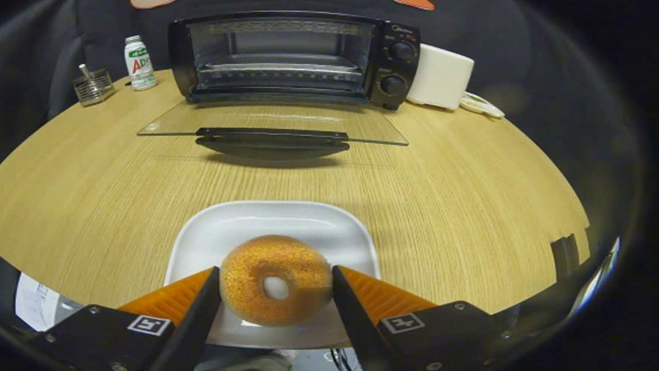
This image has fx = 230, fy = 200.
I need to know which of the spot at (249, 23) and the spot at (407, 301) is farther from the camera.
spot at (249, 23)

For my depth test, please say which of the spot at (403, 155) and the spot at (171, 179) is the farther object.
spot at (403, 155)

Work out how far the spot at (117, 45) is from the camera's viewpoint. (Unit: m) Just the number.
0.415

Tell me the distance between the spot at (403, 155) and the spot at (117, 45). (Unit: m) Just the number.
1.158

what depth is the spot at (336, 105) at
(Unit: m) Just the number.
0.369

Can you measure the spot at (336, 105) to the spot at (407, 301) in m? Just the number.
0.337

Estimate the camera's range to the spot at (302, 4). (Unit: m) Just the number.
0.523

